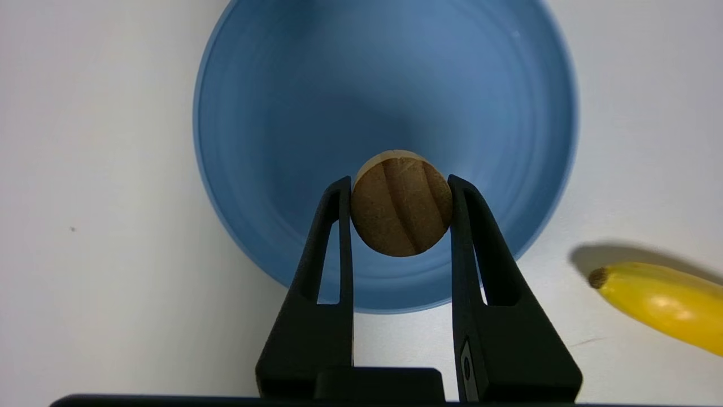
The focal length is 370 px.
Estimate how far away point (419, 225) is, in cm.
11.9
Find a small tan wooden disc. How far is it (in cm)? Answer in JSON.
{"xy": [401, 207], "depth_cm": 11.8}
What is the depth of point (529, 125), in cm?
20.1
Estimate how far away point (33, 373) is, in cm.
25.5
